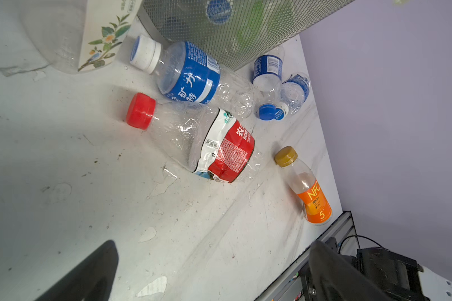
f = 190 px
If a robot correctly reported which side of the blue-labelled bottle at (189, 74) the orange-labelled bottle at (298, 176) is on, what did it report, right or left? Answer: right
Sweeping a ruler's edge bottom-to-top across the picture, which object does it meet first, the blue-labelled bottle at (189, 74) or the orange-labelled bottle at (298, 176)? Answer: the orange-labelled bottle
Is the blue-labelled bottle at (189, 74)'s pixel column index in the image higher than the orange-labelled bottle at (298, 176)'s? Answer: no
